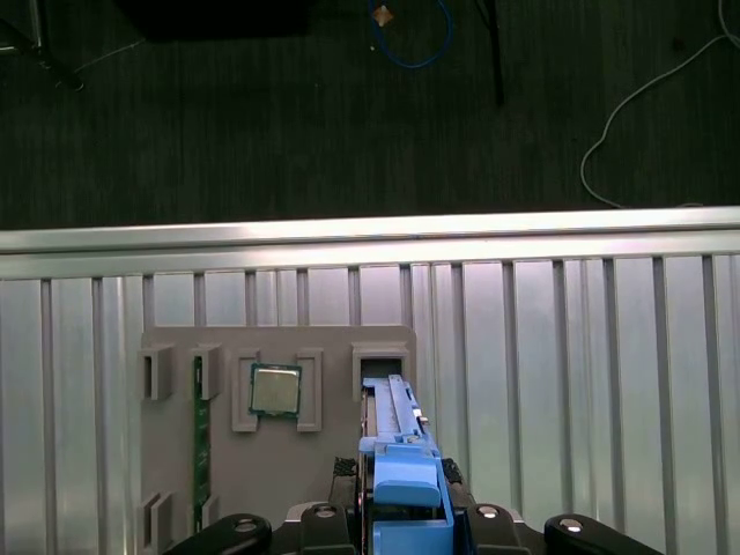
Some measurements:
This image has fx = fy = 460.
Measured from the camera, the surface at 66,234 is 347 millimetres away.
As the crow flies, the surface at 163,324 to the chip at 275,390 is 102 millimetres.
The chip at 275,390 lies at roughly 328 millimetres from the camera.
